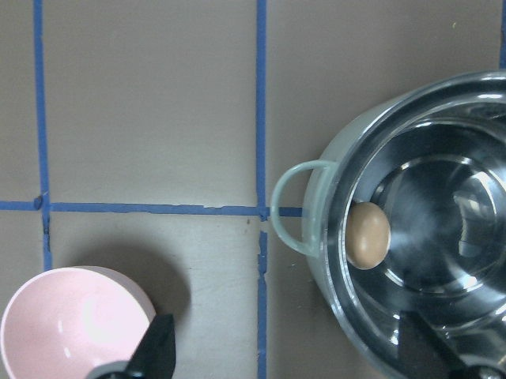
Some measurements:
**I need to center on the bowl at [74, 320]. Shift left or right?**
left

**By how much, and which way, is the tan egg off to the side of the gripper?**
3.2 inches to the right

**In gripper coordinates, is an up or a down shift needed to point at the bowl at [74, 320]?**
down

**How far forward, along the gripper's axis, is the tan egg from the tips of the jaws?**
approximately 5.9 inches

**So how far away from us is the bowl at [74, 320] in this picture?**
approximately 15.8 inches

